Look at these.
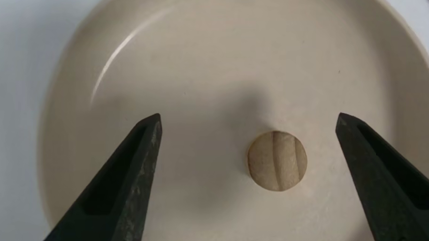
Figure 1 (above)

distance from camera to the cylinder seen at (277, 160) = 163 mm
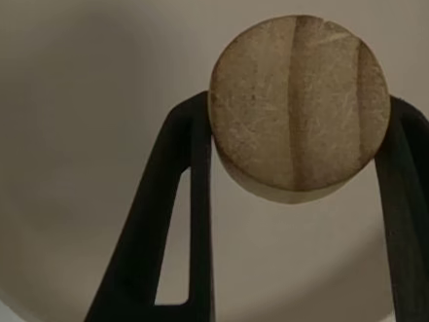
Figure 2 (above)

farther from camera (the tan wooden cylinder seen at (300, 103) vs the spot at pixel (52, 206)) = The spot at pixel (52, 206)
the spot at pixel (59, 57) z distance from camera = 245 mm
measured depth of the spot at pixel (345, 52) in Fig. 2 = 107 mm
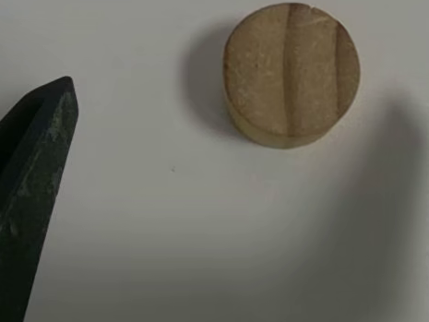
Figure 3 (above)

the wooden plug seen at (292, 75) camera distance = 149 mm
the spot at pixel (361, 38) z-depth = 164 mm
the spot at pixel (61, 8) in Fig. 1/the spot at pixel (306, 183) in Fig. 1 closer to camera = The spot at pixel (306, 183) in Fig. 1
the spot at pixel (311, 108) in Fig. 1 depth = 186 mm
